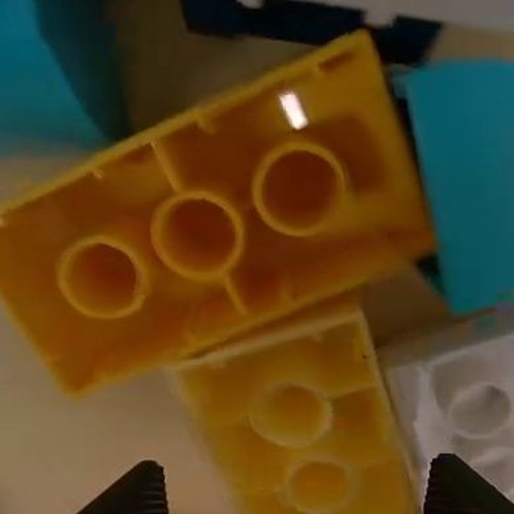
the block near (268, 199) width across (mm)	34
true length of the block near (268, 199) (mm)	68
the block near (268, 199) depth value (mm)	79
